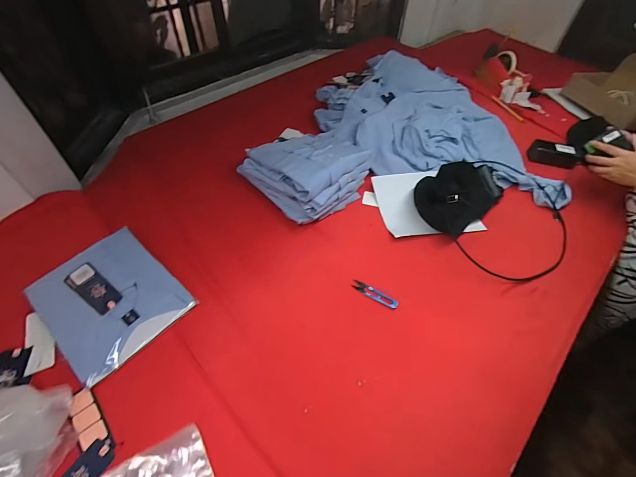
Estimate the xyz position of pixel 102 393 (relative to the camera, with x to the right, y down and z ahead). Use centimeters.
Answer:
(-36.3, 26.1, 53.0)

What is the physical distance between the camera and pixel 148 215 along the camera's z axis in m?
0.799

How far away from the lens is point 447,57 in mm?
1341

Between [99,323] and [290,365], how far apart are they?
35.8 cm

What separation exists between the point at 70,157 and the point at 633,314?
1714mm

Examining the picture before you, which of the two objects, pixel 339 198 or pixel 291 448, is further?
pixel 339 198

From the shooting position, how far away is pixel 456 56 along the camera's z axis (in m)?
1.324

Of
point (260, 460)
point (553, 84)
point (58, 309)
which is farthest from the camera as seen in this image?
point (553, 84)

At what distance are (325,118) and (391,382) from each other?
774 millimetres

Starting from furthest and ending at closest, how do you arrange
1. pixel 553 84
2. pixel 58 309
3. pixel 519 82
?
pixel 553 84 > pixel 519 82 > pixel 58 309

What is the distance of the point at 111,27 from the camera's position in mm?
1053

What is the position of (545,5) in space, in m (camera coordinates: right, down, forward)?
(1.052, -1.080, 1.458)

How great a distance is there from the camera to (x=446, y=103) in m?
1.050

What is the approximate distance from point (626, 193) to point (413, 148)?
1.948 ft

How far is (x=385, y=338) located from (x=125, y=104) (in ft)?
3.926

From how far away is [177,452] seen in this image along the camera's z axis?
48.6 centimetres

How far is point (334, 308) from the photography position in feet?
2.128

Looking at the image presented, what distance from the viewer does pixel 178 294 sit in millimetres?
629

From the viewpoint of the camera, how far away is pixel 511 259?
0.759 metres

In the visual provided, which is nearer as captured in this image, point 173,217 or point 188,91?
point 173,217

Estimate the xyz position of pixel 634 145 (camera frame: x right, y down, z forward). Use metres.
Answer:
(0.794, -0.233, 0.791)

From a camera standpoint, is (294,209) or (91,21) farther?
(91,21)

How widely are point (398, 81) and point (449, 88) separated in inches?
7.04
